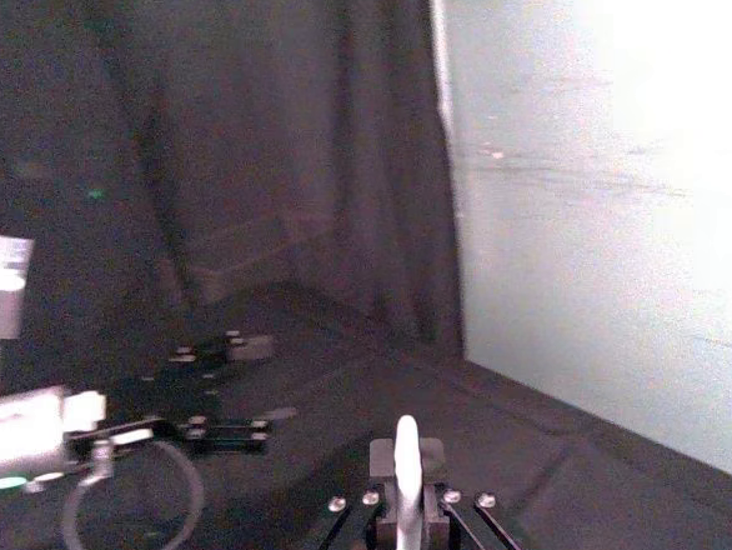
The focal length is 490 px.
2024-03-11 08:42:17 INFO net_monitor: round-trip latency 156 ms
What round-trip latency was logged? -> 156 ms
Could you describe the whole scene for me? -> A dark, fabric-covered area meets a pale, scuffed wall or panel on the right. A robot arm with a black two-fingered gripper and a looping cable reaches in from the left, and another gripper holding a slim white object points in from the bottom edge.
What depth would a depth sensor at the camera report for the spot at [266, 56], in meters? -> 0.757 meters
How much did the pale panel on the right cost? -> I can't tell its price from a photo.
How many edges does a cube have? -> A cube has twelve edges.
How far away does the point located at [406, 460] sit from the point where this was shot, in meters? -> 0.143 meters
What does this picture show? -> It shows a gripper holding a slim white object over a dark cloth-covered surface, with another robot arm off to the left.
